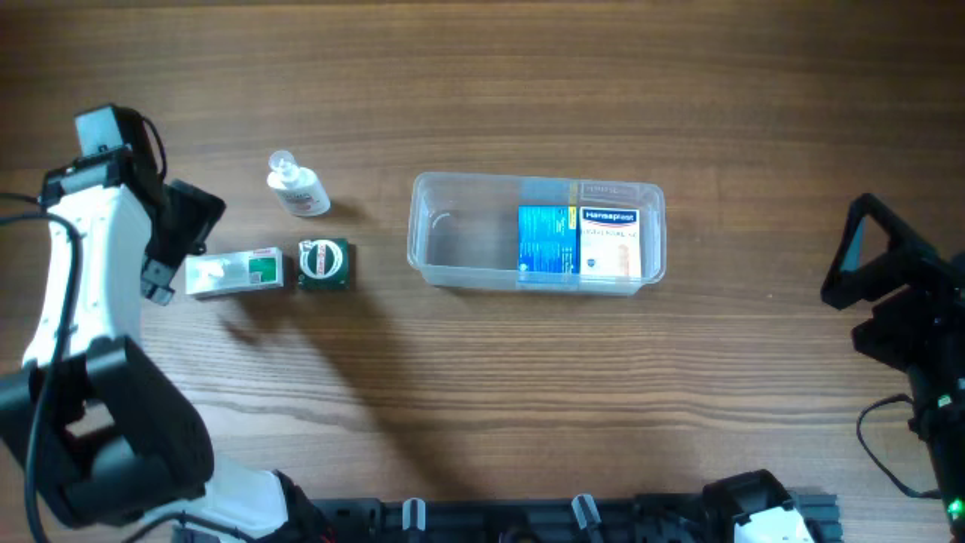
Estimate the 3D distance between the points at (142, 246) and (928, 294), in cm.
55.6
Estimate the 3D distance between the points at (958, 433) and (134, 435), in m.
0.47
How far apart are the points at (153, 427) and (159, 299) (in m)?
0.36
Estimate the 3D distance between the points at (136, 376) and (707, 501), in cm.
56.0
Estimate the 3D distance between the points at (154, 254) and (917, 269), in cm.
66.5
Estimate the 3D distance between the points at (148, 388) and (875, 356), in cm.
45.1
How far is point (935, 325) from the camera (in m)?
0.39
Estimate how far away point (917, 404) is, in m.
0.39
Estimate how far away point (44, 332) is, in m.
0.45
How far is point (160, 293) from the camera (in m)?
0.76
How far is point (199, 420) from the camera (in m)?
0.50
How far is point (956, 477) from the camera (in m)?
0.35
